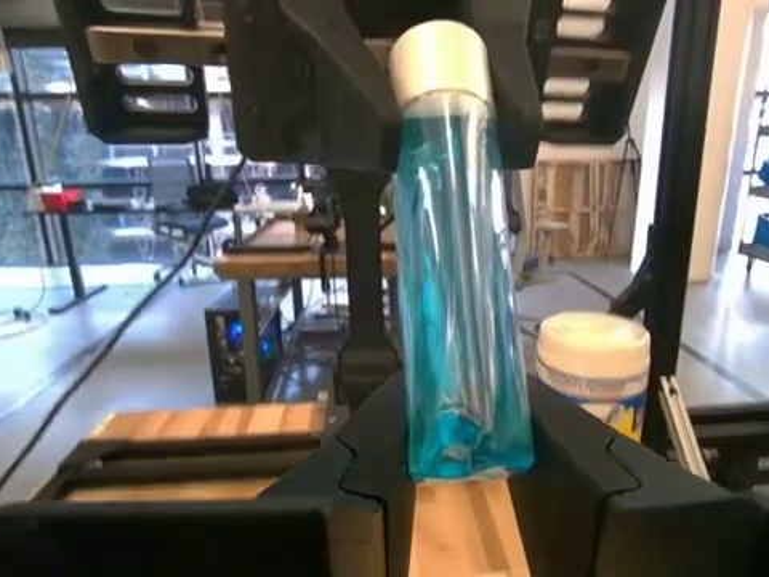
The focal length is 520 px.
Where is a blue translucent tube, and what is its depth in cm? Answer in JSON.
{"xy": [468, 414], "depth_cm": 7.7}
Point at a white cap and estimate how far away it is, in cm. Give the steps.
Location: (436, 55)
Opposite edges: (389, 66), (486, 59)
Size in pixels = √((486 - 389)² + (66 - 59)²) = 97 px
Real size ≈ 2.0 cm
Depth = focal length × real size / size in pixels = 520 × 2.0 / 97 = 10.7 cm
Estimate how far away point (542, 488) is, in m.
0.081
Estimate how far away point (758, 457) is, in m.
0.683
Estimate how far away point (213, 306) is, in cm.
254.0
